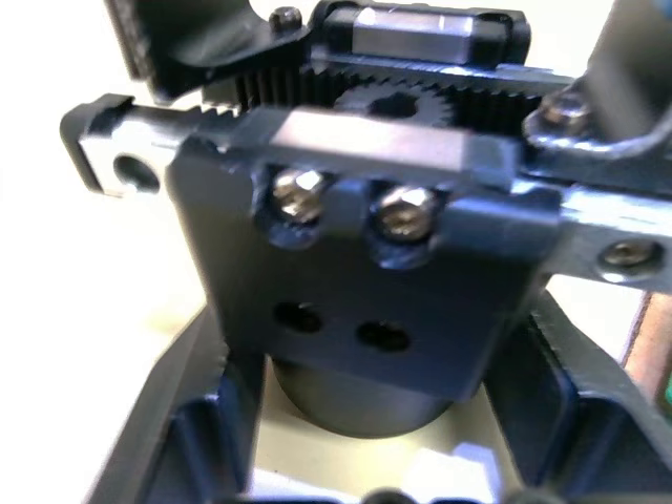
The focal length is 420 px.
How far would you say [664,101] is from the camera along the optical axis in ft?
0.12

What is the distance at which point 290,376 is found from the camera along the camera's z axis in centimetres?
7.4

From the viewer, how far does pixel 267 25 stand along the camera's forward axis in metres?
0.07

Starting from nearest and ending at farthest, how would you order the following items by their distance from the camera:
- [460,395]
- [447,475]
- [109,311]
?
[460,395] < [447,475] < [109,311]

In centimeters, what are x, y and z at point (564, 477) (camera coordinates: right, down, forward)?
(3.5, 3.4, 6.2)

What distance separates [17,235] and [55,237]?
0.041 feet

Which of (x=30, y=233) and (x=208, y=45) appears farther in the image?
(x=30, y=233)

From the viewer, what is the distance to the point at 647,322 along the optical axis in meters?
0.10

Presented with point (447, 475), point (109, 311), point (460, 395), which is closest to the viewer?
point (460, 395)

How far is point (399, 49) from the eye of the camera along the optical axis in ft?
0.21

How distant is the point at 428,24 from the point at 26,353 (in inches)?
4.38

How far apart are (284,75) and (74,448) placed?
8.3 cm

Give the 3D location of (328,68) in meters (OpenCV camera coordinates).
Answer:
(-0.001, -0.027, 0.063)

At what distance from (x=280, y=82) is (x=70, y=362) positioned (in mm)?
82

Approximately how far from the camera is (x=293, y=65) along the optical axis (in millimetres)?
62

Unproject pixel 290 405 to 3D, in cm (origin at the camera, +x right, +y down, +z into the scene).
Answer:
(-1.0, 3.4, 9.0)

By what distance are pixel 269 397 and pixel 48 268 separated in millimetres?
75

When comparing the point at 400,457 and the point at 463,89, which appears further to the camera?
the point at 400,457

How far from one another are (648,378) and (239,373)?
0.09m

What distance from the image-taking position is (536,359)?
62 mm

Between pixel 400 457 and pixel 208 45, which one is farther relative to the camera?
pixel 400 457

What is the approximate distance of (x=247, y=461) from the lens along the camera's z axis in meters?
0.07

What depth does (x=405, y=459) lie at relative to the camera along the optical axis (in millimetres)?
81
